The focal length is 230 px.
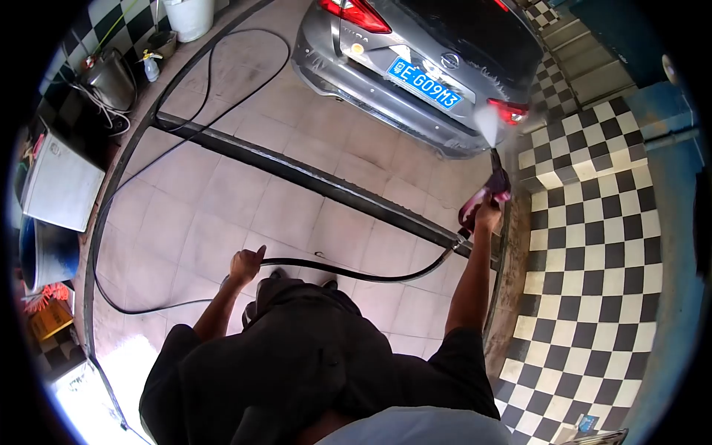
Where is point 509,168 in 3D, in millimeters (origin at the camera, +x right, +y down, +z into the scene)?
(1766, -674, 2262)

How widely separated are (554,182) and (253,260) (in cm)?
304.7

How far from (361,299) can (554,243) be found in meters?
2.366

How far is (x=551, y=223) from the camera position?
6.775ft

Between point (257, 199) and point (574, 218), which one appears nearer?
point (257, 199)

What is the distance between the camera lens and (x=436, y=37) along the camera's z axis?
785 mm

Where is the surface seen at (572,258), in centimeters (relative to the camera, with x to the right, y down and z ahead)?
(240.2, 38.8, 174.2)

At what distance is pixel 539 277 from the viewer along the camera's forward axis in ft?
6.781

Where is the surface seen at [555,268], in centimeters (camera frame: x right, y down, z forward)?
(223.7, 50.5, 190.0)

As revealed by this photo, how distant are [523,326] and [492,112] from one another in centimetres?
238.7

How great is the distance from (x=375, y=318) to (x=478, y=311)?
126.8 centimetres

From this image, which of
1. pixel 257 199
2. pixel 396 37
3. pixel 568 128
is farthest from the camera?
pixel 568 128

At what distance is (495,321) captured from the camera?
196.8 centimetres

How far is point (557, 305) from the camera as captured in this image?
5.720 ft

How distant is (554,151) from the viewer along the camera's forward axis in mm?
1886

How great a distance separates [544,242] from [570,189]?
742 mm

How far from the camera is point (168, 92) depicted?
3.287 feet

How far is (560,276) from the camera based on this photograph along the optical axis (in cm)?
182.5

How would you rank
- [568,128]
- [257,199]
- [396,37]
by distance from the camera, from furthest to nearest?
[568,128], [257,199], [396,37]

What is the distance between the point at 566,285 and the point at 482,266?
96.65 inches

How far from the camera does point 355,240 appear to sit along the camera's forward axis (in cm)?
150.9
